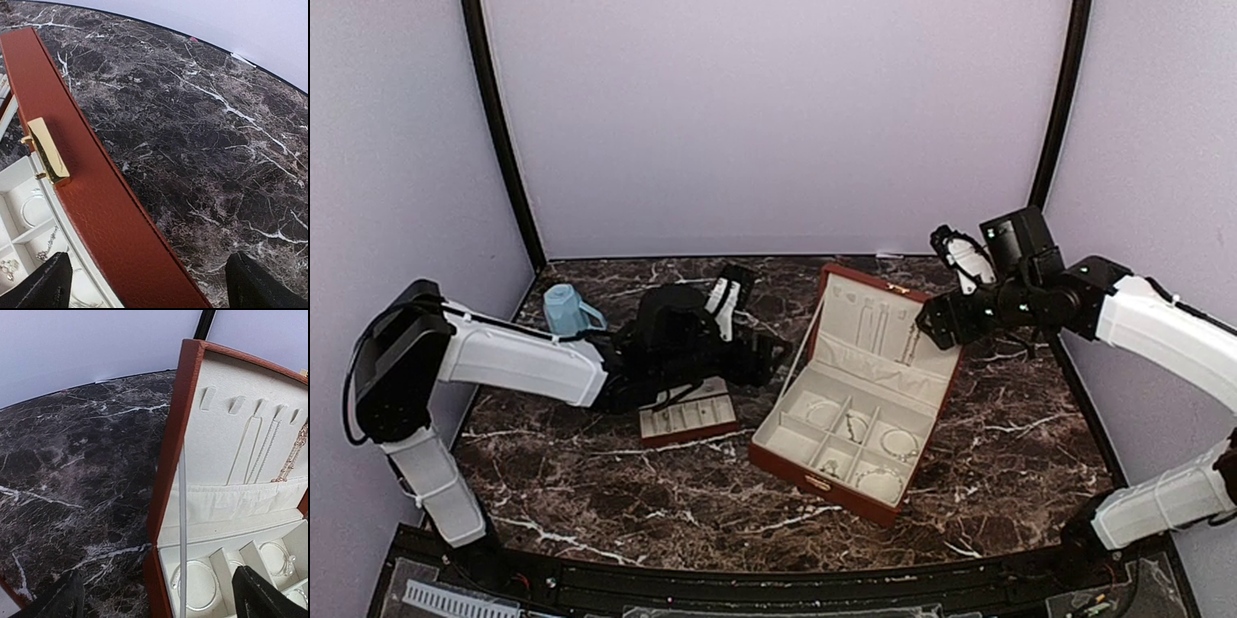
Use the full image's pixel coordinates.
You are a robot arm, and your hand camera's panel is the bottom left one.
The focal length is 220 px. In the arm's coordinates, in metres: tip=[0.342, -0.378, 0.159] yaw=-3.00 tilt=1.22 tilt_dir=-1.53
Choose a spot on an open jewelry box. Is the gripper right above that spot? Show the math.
Open jewelry box: pixel (176, 458)
Going straight down, the gripper lands at: (124, 613)
Error right in the image: about 0.012 m
Error up in the image: about 0.081 m
Image right, in the arm's axes = (cos(yaw), sin(yaw)) = (cos(-3.00), sin(-3.00)) = (-0.990, -0.141)
Image up, in the arm's axes = (-sin(yaw), cos(yaw)) = (0.141, -0.990)
Move = error right * image right + error up * image up = 0.012 * (-0.990, -0.141) + 0.081 * (0.141, -0.990) = (0.000, -0.082) m
Target = tip + move = (0.342, -0.378) + (0.000, -0.082) = (0.342, -0.460) m
Length of the move = sqrt(0.000^2 + (-0.082)^2) = 0.082 m
Lined up (within 0.02 m)? 0.082 >= 0.02, so no
